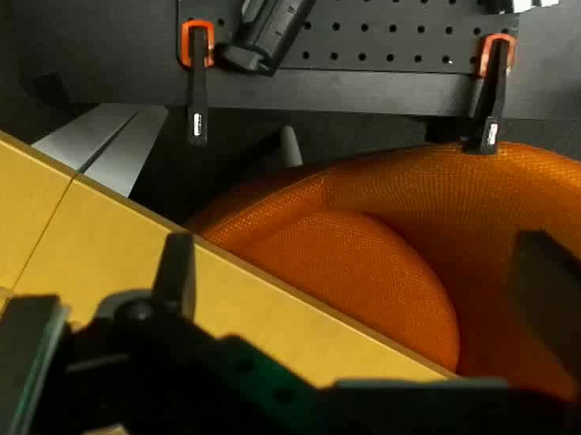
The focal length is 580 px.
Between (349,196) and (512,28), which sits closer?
(512,28)

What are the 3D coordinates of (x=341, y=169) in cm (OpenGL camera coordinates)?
(5.6, 5.4, -65.4)

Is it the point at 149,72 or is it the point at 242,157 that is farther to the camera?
the point at 242,157

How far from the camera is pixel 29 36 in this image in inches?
19.34

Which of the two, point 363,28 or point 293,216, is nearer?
point 363,28

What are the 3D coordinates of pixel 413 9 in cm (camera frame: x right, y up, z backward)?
(10.8, 18.4, -51.6)

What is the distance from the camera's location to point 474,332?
935 mm

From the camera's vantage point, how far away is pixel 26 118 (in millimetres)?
1256

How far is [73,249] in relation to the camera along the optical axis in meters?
0.553

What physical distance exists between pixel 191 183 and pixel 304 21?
892mm

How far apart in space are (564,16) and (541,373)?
0.487 meters

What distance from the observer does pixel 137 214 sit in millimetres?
551

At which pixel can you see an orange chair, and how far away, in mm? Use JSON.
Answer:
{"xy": [458, 240], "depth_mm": 752}

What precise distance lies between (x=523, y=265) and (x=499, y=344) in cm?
78.1

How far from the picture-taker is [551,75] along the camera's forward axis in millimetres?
564

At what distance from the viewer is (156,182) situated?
1.344 meters

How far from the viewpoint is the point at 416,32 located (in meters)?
0.522

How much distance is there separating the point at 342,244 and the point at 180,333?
0.822m

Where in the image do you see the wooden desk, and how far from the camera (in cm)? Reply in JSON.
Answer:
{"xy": [118, 240], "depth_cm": 55.7}
